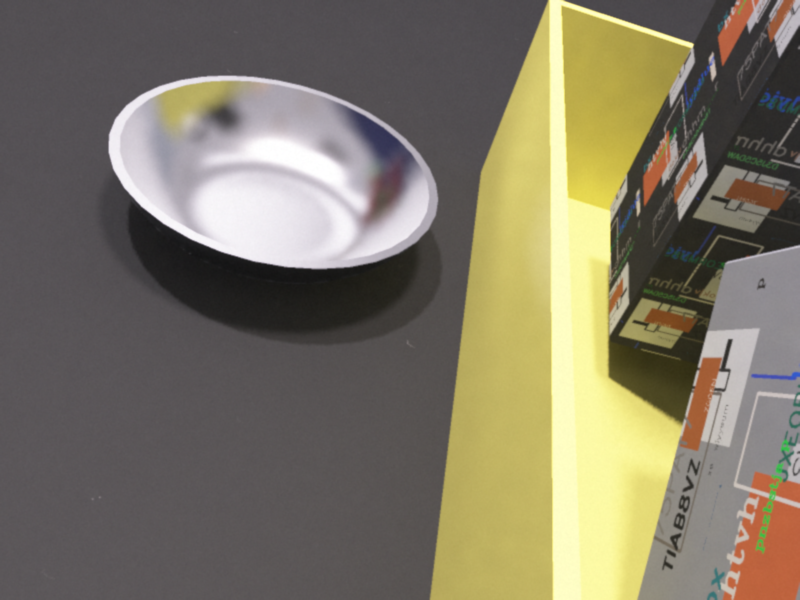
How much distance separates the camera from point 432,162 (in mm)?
341

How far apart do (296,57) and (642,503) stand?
246mm

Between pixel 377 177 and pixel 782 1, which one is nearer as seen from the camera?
pixel 782 1

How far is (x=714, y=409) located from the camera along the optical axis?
0.583 ft

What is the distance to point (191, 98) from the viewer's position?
287 millimetres

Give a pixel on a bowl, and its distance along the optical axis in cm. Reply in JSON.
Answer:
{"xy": [272, 178], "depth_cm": 29.6}

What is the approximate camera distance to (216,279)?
25.6 cm

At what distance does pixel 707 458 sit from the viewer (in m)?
0.174

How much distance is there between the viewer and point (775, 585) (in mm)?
139

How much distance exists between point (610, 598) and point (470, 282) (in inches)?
4.46

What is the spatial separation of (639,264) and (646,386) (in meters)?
0.045

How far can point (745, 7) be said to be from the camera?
211 mm

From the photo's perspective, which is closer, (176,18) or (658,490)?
(658,490)

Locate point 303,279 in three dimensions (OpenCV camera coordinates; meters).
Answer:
(-0.027, -0.006, 0.239)

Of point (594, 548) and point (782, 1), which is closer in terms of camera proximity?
point (782, 1)

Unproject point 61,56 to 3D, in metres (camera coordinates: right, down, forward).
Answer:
(-0.130, -0.094, 0.326)

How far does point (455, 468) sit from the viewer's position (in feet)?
0.696

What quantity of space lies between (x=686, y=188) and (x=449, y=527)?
106 mm
